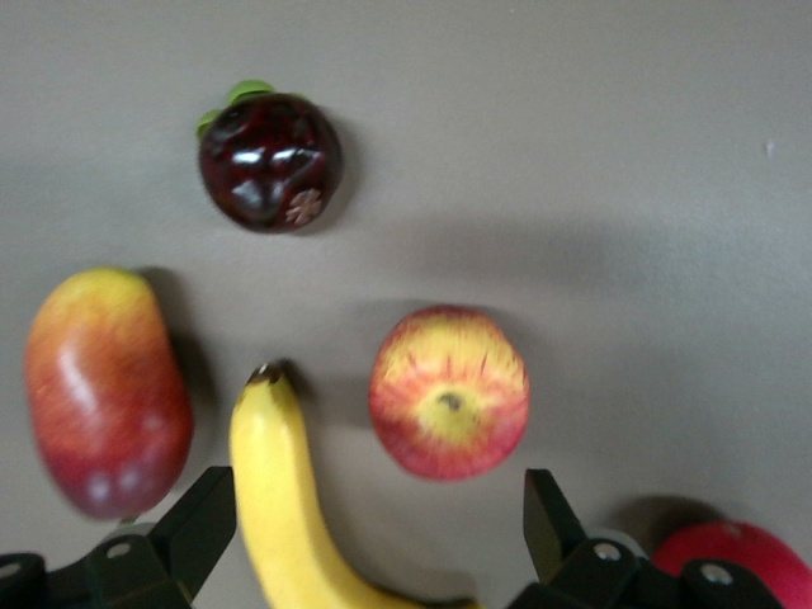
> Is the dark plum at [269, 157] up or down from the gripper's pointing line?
up
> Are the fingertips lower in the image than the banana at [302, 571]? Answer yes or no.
no
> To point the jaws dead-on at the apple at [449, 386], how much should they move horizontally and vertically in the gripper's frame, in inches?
right: 1.0 inches and up: 1.1 inches
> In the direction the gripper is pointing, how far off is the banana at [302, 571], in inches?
2.8 inches
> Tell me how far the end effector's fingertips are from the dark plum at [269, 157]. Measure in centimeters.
13.4 centimeters
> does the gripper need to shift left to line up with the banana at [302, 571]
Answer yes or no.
yes
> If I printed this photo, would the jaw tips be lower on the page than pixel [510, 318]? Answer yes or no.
yes
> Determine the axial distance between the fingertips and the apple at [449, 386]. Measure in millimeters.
36 millimeters
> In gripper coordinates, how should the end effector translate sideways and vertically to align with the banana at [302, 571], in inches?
left: 1.7 inches and down: 2.9 inches
